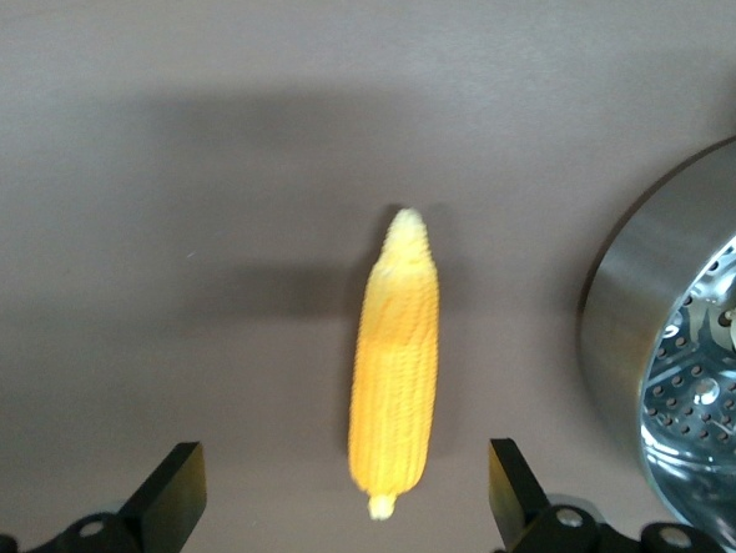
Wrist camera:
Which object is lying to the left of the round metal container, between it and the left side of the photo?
The ear of corn.
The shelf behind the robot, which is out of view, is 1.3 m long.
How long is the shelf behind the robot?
1.3 m
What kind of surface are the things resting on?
They are resting on a plain, smooth greyish surface.
The point at (677, 368) is how far from the spot at pixel (478, 539)? Answer in m.
About 0.188 meters
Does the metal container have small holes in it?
Yes, it does.
